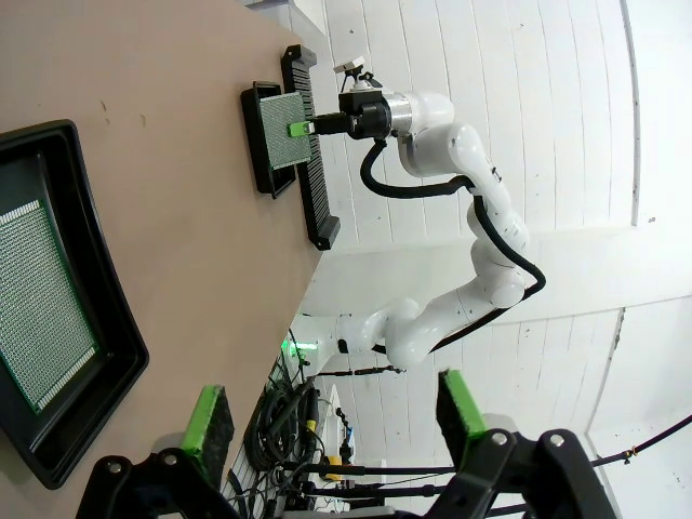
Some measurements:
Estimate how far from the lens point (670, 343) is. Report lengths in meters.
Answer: Close to 2.05 meters.
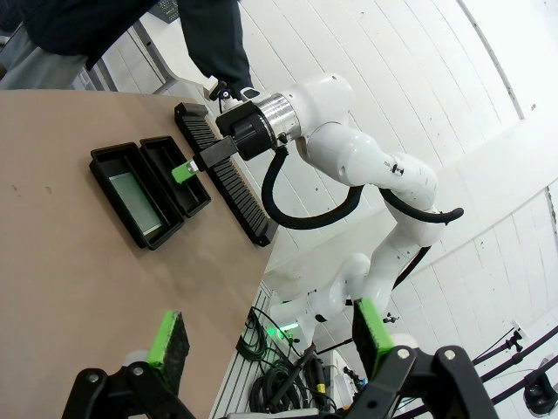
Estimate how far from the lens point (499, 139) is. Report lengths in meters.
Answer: Close to 1.66 meters.
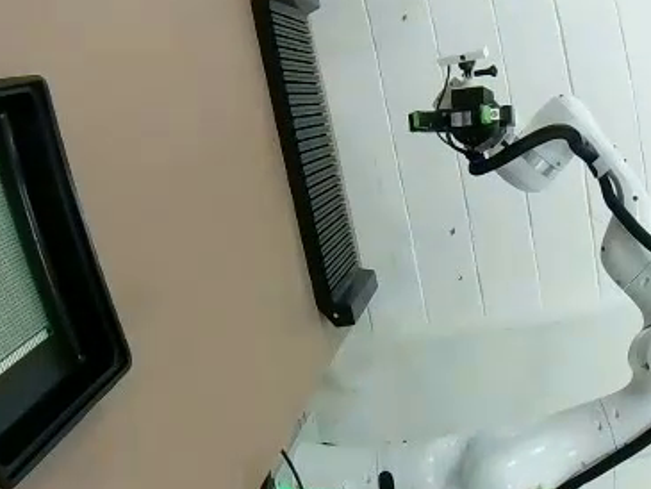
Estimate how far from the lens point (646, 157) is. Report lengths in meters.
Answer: Close to 1.77 meters.
